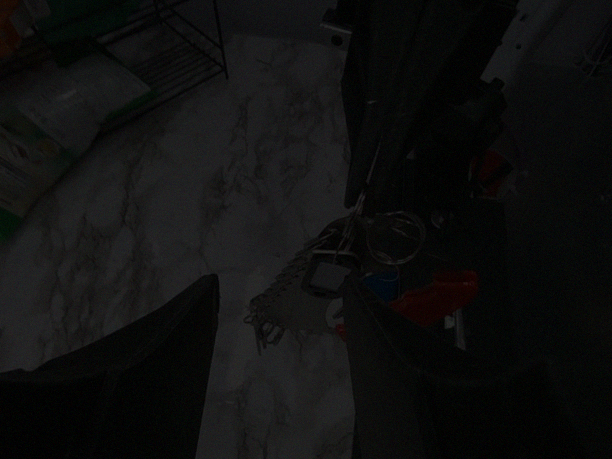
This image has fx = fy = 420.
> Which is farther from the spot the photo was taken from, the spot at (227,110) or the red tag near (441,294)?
the spot at (227,110)
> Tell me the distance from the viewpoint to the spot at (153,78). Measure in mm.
646 millimeters
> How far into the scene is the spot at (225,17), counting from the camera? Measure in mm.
754 millimeters
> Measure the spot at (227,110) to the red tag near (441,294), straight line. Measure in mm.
500 millimeters
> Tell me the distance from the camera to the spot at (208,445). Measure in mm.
379 millimeters
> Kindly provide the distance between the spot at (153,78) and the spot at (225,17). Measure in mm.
205 millimeters
